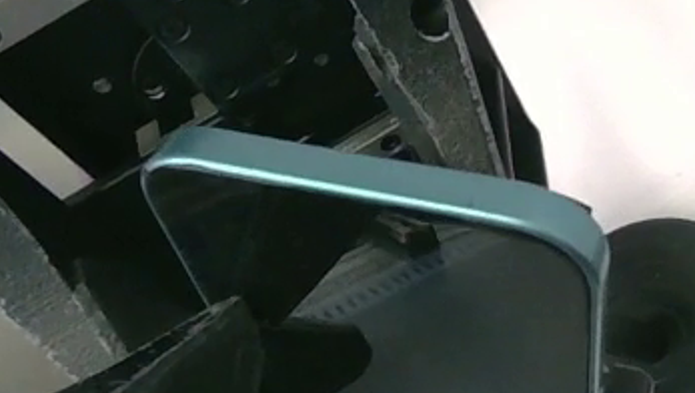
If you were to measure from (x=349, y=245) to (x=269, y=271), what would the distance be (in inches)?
0.67

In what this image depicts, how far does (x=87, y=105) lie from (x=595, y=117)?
282mm

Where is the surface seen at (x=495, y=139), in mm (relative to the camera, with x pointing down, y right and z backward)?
(-13, 33, -188)

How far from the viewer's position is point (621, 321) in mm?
364

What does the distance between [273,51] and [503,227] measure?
0.091 meters

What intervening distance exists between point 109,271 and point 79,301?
1.1 centimetres

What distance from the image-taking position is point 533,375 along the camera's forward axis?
0.145 metres

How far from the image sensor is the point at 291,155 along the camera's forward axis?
0.139m

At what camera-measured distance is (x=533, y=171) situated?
0.215 m

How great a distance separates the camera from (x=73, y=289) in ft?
0.603

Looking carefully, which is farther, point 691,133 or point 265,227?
point 691,133

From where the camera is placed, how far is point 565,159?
42.6 cm

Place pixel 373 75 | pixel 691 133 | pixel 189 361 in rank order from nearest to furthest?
pixel 189 361 < pixel 373 75 < pixel 691 133

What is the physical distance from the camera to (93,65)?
206 millimetres

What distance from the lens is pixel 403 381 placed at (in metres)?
0.160

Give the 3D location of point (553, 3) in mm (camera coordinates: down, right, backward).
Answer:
(-107, 114, -467)

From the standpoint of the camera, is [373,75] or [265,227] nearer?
[265,227]

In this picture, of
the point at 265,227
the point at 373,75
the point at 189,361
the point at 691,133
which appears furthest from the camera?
the point at 691,133

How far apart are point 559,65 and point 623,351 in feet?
0.541

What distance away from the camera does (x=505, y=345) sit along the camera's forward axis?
14.3cm

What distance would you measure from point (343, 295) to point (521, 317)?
3.1cm

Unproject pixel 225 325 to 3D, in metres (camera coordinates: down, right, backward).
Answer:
(0.020, -0.018, -0.137)

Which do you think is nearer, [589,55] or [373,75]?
[373,75]
